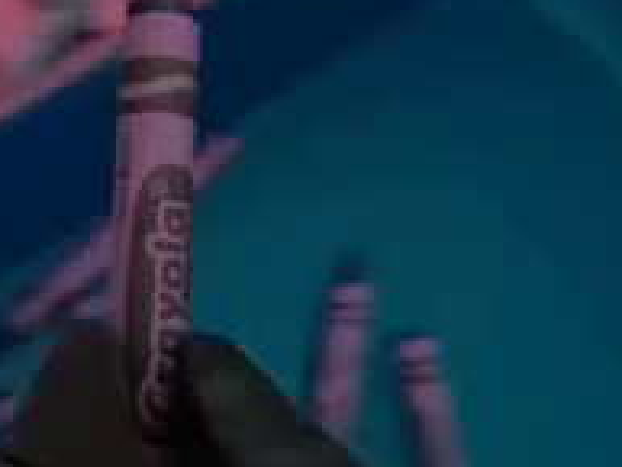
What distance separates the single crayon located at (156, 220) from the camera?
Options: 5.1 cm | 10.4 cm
10.4 cm

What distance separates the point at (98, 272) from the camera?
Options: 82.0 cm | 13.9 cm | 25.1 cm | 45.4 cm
25.1 cm

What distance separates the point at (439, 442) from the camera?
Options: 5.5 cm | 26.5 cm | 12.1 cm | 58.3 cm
26.5 cm

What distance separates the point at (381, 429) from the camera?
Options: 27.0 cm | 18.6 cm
27.0 cm

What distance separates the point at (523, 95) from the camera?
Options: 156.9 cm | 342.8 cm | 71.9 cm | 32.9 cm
32.9 cm

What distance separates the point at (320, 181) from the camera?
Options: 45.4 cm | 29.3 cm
29.3 cm

